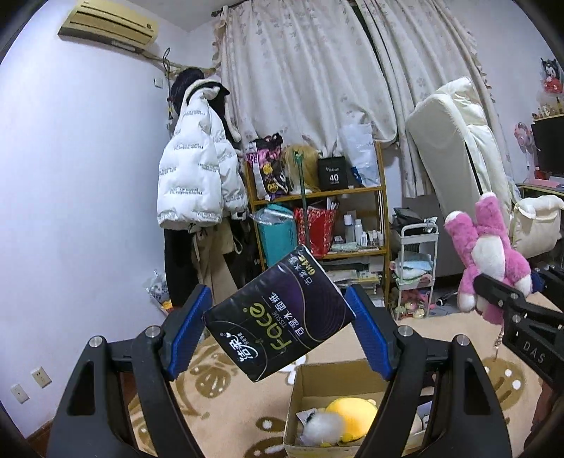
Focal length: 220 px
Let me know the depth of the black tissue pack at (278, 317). 9.6 cm.
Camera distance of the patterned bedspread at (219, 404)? 31.1 cm.
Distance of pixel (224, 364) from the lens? 43.4 cm.
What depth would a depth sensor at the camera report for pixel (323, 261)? 114.9 cm.
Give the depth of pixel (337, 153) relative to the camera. 108.2 cm.
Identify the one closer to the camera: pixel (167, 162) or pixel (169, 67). Pixel (167, 162).
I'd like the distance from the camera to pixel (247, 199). 106.9 cm.
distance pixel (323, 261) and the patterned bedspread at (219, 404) 92.7 cm.
